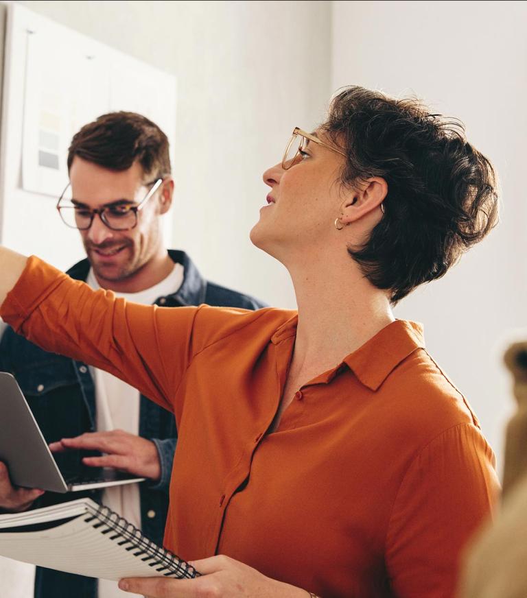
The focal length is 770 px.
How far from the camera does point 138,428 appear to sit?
1728 mm

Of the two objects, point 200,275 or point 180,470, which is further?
point 200,275

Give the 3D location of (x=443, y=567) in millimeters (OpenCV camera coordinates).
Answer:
(231, 344, 981)

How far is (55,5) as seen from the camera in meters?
2.26

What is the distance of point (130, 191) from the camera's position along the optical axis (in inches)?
72.2

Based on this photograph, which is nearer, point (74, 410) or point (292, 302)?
point (74, 410)

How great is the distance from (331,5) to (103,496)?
2584 millimetres

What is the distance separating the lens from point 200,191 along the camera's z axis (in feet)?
9.09

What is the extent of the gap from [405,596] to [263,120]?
2.31 metres

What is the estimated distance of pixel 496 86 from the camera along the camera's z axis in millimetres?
3010

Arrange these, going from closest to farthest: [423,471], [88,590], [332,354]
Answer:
[423,471]
[332,354]
[88,590]

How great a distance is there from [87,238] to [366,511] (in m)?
1.05

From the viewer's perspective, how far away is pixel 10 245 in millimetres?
2070

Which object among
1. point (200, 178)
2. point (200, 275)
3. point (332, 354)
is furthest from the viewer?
point (200, 178)

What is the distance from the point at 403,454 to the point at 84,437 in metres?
0.77

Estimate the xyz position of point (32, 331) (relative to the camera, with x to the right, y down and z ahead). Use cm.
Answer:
(-41, 6, 136)

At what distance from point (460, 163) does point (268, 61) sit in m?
2.00

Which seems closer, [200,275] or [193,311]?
[193,311]

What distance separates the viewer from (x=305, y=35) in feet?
10.7

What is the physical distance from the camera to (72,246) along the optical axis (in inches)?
88.0

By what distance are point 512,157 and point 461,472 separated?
86.7 inches

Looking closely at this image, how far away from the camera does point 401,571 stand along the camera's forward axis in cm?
103

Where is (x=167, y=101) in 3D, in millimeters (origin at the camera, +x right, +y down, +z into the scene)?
(-325, -670, 2598)
